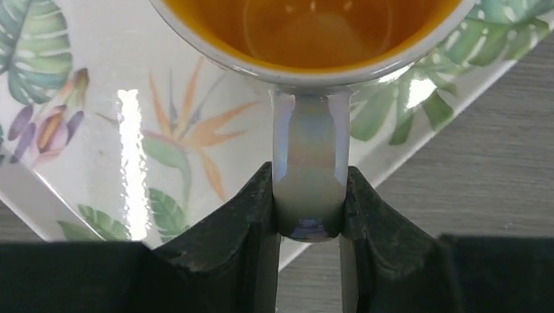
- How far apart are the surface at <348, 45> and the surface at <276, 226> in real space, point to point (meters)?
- 0.075 m
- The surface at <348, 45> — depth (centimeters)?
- 16.0 cm
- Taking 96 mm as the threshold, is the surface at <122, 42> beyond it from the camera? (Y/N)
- Y
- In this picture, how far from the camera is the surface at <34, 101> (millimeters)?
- 235 mm
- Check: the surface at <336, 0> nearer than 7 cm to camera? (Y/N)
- N
